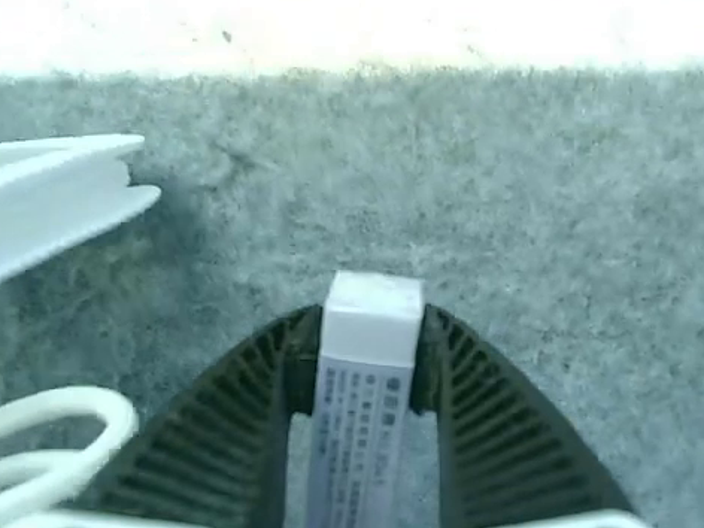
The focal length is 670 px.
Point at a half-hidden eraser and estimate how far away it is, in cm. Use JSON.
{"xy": [355, 424], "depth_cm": 11.8}
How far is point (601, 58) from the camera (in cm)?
19.6
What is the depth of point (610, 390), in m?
0.186
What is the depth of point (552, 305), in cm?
19.0
